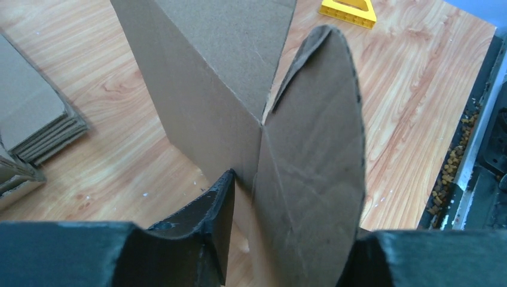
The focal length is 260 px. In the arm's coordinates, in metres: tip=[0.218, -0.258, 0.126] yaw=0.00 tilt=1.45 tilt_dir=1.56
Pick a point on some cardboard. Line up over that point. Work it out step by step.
Cardboard: at (206, 45)
Where the gripper would land: (255, 176)
Offset right in the image ≈ -0.029 m
Offset up in the image ≈ 0.038 m
Image right, in the arm's axes = (cos(yaw), sin(yaw)) = (cos(0.00), sin(0.00)) = (1.000, 0.000)
Image up, in the arm's axes = (-sin(yaw), cos(yaw)) = (0.000, 1.000)
Move = offset right · image right + offset up · image up = -0.029 · (1.000, 0.000) + 0.038 · (0.000, 1.000) = (-0.029, 0.038) m
New position = tip + move = (0.218, -0.258) + (-0.029, 0.038) = (0.189, -0.220) m
Length of the move = √((-0.029)² + 0.038²) = 0.048 m
Already lined up (within 0.02 m)? 0.048 ≥ 0.02, so no
